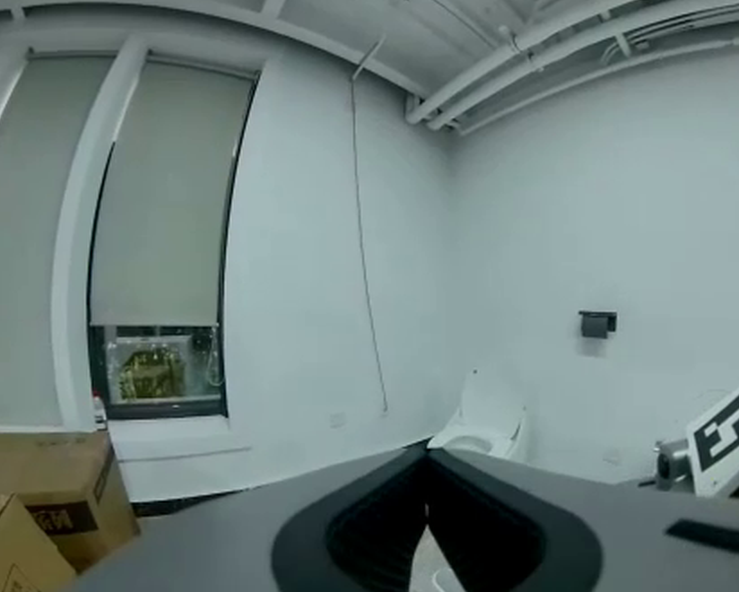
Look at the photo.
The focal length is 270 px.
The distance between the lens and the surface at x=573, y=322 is one hundred twenty centimetres.
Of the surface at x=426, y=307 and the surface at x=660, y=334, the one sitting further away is the surface at x=426, y=307.
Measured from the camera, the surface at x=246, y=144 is one hundred thirty-five centimetres away.
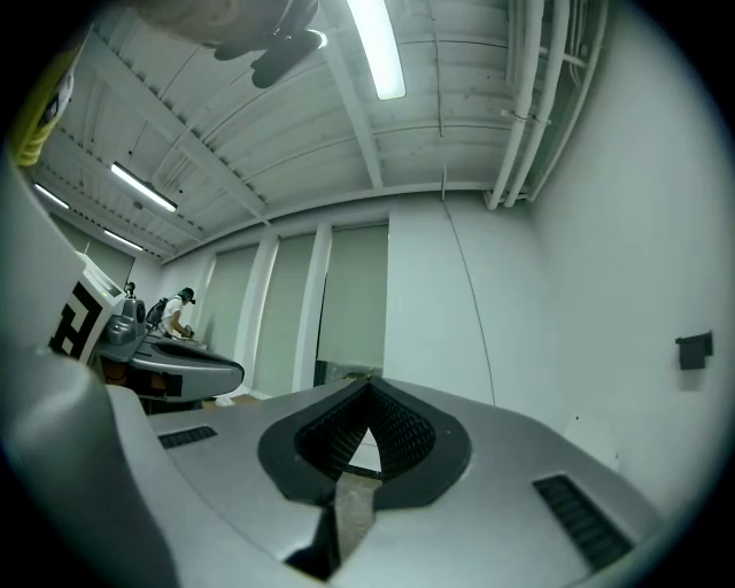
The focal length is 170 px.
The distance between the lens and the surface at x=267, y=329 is one hundred eighty-eight centimetres.
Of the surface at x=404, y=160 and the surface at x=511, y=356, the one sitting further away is the surface at x=404, y=160.
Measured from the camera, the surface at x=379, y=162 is one hundred forty-eight centimetres away.
